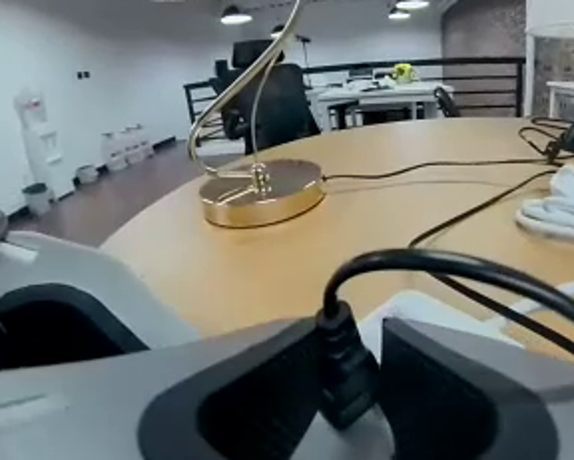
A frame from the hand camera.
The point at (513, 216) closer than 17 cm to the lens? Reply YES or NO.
NO
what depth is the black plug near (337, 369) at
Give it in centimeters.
about 10.9 cm
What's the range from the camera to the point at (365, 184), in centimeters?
about 35.9 cm
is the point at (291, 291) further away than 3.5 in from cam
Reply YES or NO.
YES
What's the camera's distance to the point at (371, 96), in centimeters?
about 146.8 cm
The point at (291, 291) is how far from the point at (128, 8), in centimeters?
about 509.1 cm
